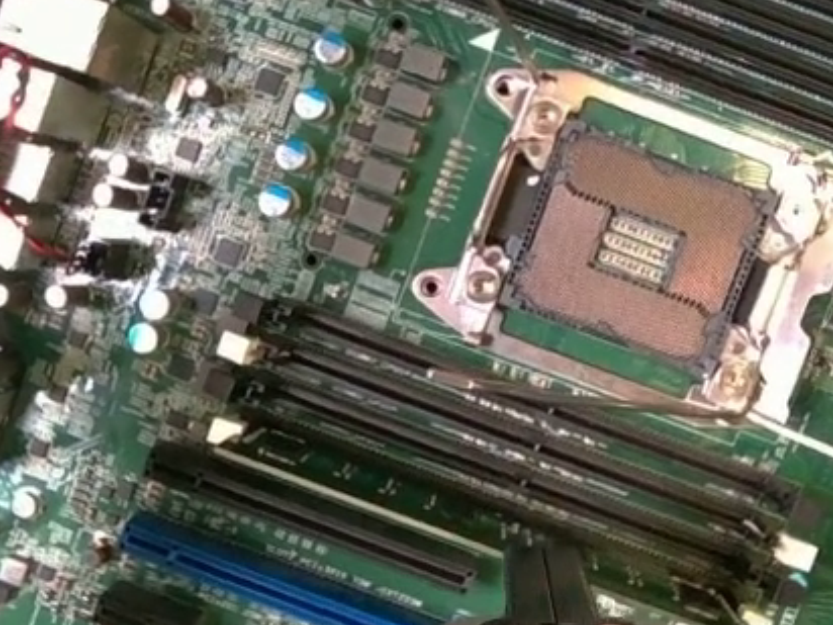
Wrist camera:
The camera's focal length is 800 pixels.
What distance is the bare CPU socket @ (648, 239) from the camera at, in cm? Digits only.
21.0
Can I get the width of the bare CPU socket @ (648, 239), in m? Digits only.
0.058
